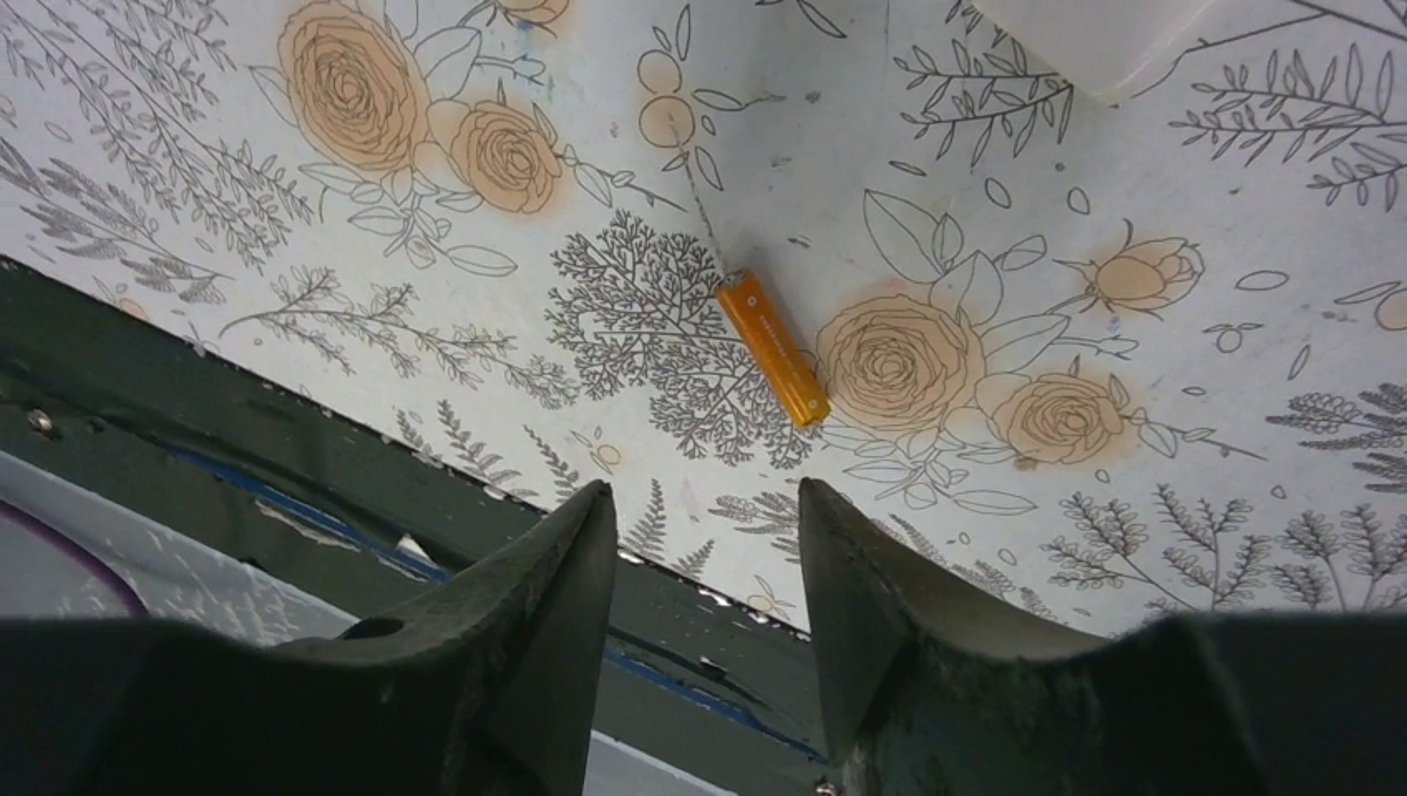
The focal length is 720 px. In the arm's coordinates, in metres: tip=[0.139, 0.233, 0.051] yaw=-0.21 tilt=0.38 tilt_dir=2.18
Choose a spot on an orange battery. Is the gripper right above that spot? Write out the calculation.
Orange battery: at (745, 302)
Spot straight below the gripper: (760, 371)
Gap right in the picture ≈ -0.002 m
Gap up in the picture ≈ 0.024 m
Picture right, in the arm's axes = (cos(yaw), sin(yaw)) = (cos(-0.21), sin(-0.21)) = (0.978, -0.208)
Picture up, in the arm's axes = (-sin(yaw), cos(yaw)) = (0.208, 0.978)
Move = gap right × picture right + gap up × picture up = -0.002 × (0.978, -0.208) + 0.024 × (0.208, 0.978) = (0.003, 0.024) m
Target = tip + move = (0.139, 0.233) + (0.003, 0.024) = (0.142, 0.257) m
Length of the move = √(0.003² + 0.024²) = 0.024 m
Lined up (within 0.02 m)? 0.024 ≥ 0.02, so no
